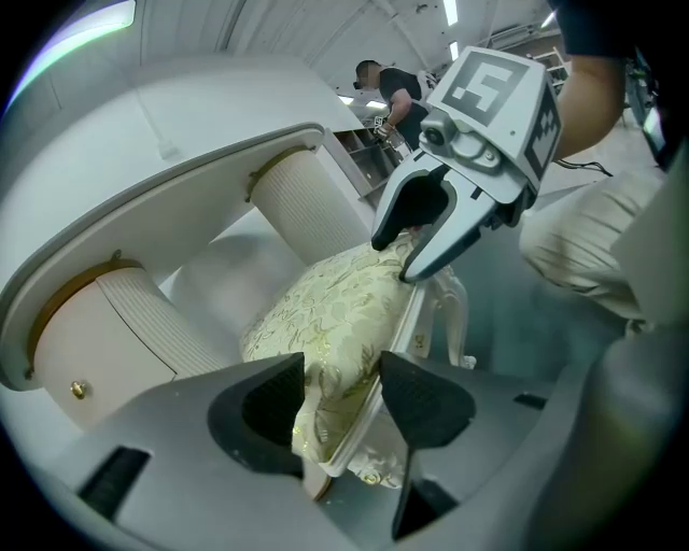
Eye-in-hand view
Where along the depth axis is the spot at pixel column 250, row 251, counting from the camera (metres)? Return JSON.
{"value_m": 0.72}
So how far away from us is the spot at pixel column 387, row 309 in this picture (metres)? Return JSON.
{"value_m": 0.12}
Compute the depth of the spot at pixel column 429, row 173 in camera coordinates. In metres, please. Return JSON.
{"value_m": 0.12}
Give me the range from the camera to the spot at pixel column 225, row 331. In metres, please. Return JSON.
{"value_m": 0.61}
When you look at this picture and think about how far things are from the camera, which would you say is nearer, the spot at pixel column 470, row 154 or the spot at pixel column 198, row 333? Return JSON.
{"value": "spot at pixel column 470, row 154"}
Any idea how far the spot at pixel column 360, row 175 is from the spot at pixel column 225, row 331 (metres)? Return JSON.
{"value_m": 1.33}
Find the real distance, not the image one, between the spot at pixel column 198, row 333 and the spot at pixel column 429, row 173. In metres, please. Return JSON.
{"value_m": 0.88}
